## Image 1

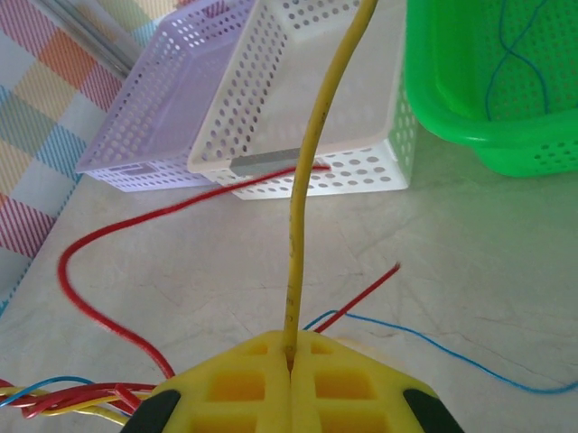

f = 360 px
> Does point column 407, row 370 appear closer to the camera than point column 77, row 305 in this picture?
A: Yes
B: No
A
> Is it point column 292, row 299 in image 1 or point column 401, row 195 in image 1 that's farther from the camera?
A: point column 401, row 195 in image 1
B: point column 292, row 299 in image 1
A
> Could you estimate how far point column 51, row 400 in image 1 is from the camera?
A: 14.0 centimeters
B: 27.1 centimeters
A
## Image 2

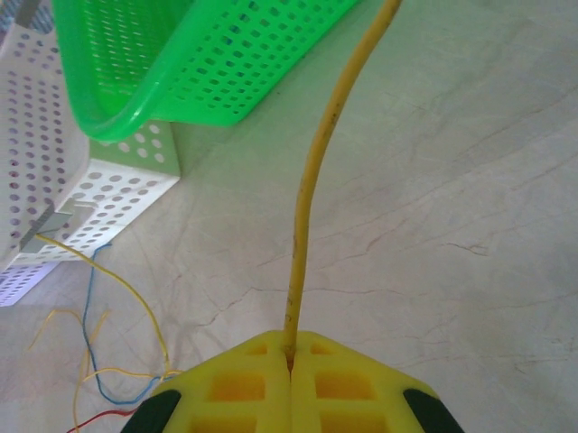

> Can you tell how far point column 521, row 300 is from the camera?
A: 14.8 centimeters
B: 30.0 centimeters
A
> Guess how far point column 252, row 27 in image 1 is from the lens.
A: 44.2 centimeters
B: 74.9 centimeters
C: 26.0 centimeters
A
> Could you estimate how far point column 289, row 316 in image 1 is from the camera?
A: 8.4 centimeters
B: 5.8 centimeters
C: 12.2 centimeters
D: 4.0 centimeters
A
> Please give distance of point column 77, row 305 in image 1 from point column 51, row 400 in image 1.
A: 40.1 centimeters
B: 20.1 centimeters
A
